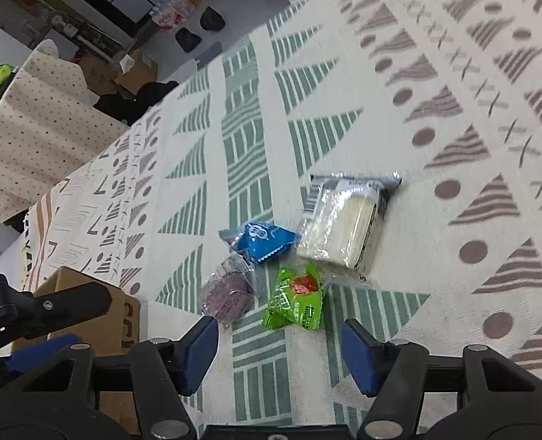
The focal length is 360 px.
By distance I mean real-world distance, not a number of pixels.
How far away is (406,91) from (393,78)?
2.3 cm

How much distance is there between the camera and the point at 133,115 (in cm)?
141.4

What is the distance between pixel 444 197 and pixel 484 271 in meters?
0.056

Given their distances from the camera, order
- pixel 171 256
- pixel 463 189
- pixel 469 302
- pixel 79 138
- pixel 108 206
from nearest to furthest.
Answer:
pixel 469 302 → pixel 463 189 → pixel 171 256 → pixel 108 206 → pixel 79 138

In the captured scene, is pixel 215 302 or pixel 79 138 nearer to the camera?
pixel 215 302

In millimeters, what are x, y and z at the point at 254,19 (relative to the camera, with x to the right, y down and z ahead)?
(-80, -961, 1557)

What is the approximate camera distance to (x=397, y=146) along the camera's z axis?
9.90 inches

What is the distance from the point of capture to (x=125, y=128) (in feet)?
3.148

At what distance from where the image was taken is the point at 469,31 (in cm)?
24.5

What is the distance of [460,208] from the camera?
20.4 cm

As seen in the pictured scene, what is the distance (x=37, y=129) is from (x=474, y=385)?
995mm

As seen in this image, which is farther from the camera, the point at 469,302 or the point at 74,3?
the point at 74,3

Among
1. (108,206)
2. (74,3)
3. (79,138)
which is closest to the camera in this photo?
(108,206)

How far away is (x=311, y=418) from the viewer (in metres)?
0.199

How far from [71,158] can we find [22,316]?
35.51 inches

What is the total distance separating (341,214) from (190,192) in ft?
0.711

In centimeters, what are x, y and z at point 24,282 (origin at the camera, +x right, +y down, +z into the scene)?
(-57.3, 13.7, 69.3)

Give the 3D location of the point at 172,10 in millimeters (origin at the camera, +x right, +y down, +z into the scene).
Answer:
(-666, -1417, 2105)

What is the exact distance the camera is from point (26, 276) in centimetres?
69.3

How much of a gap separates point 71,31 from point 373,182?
125.19 inches

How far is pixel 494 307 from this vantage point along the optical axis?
16.6cm

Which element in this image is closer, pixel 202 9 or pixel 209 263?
pixel 209 263

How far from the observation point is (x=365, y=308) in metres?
0.215
